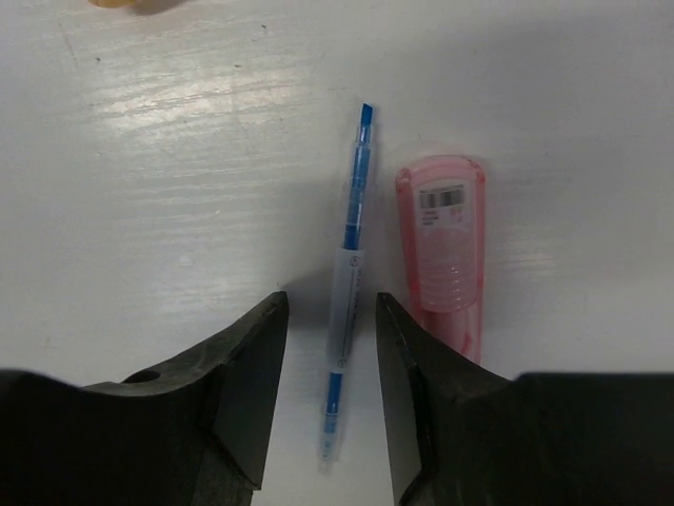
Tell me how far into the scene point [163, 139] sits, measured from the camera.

Roughly 13.0 cm

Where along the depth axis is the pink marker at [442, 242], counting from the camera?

Roughly 13.3 cm

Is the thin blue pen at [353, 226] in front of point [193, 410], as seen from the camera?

No

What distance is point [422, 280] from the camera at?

Roughly 13.8 cm

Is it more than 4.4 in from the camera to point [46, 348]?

Yes

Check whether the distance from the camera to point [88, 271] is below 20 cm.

Yes

